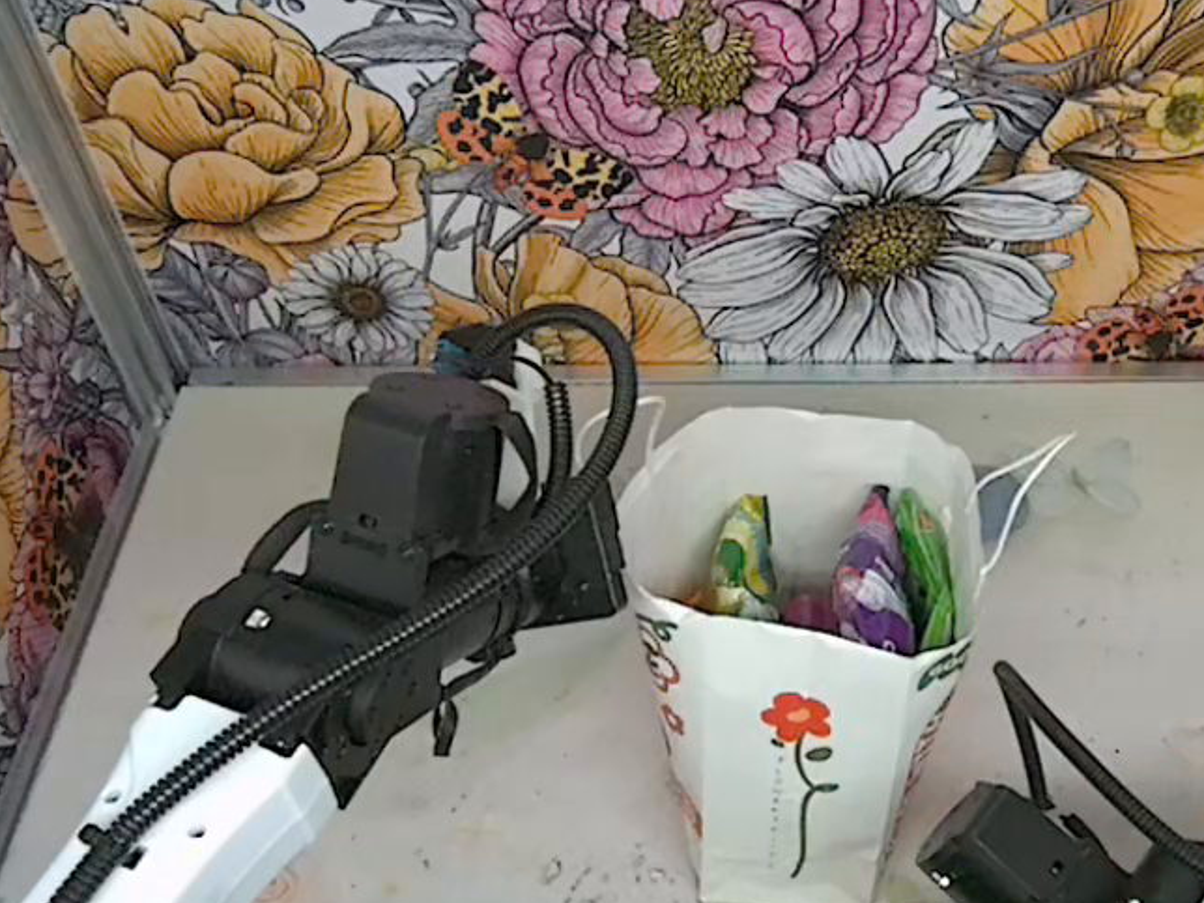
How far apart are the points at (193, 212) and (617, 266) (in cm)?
33.7
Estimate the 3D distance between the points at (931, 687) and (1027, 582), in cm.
37.1
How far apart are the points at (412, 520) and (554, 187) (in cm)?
62.8
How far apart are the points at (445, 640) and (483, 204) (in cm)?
65.5
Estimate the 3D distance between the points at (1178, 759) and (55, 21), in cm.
94.9
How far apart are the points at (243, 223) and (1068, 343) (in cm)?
70.0
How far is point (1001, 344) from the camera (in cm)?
126.2
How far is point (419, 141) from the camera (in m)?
1.08
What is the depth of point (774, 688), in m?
0.77
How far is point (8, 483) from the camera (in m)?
1.03
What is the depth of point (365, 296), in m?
1.20
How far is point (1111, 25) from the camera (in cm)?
102.3
